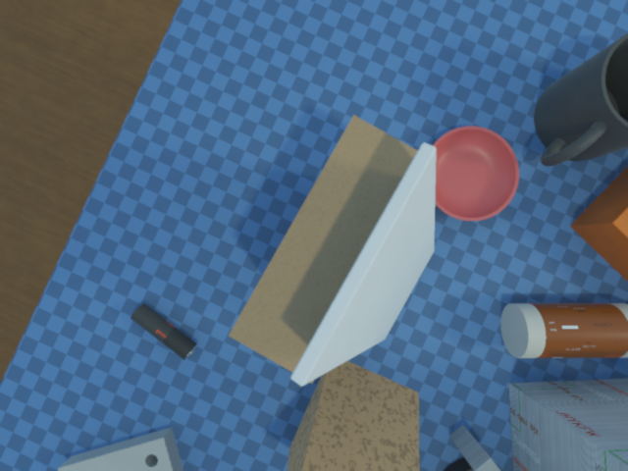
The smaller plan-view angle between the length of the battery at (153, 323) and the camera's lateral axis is 37°.
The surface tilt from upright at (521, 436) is 0°.
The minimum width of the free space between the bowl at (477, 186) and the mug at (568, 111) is 2 centimetres.
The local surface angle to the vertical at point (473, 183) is 90°.
